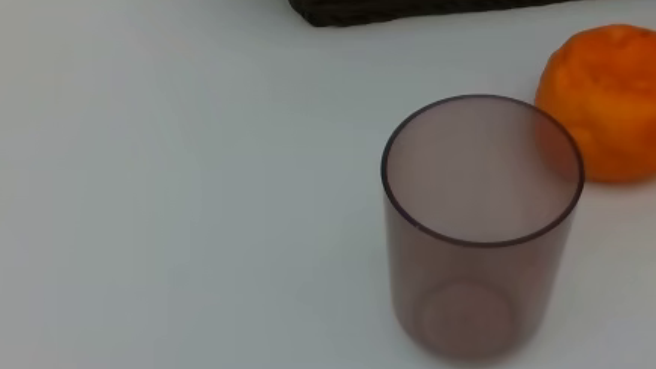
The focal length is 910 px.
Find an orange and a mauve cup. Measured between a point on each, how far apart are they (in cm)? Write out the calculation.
Orange: pixel (622, 85), depth ≈ 41.6 cm
Mauve cup: pixel (484, 175), depth ≈ 37.7 cm
Gap across the image ≈ 8.1 cm
Depth gap = 41.6 − 37.7 = 3.9 cm
Straight-line distance = √(gap across the image² + depth gap²) = √(8.1² + 3.9²) = 9.0 cm
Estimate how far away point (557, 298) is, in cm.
41.1
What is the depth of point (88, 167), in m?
0.471
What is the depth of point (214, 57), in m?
0.509
